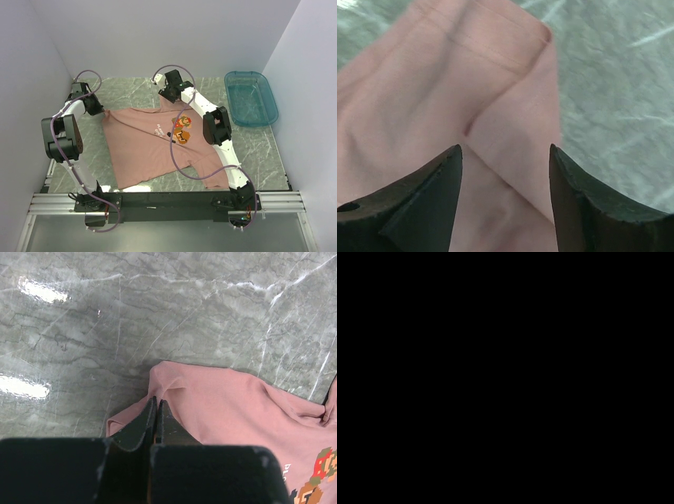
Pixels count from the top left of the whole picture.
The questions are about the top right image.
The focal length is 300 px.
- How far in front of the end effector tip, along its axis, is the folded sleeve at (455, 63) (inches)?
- ~2 in
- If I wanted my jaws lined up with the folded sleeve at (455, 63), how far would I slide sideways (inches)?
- left 1 in
